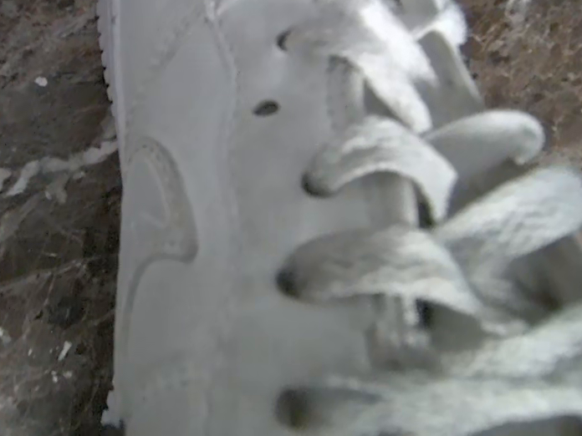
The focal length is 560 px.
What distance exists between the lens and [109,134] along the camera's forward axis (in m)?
0.159

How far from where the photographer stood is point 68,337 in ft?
0.506

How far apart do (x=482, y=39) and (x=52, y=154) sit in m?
0.158

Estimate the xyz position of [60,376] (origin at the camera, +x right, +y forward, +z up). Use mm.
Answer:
(-64, 154, -41)

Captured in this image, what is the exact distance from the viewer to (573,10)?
0.786ft

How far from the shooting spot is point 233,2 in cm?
9.1

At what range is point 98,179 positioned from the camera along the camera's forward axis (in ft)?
0.515

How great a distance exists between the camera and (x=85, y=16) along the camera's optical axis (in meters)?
0.154

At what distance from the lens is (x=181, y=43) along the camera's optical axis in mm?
92

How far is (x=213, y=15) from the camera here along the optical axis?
0.091 m

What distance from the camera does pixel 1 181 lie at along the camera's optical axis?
14.5 centimetres

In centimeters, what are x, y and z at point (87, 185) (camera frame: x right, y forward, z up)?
(-5.9, 15.6, 0.8)

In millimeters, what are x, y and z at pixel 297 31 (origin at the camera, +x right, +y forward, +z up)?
(1, 87, 27)
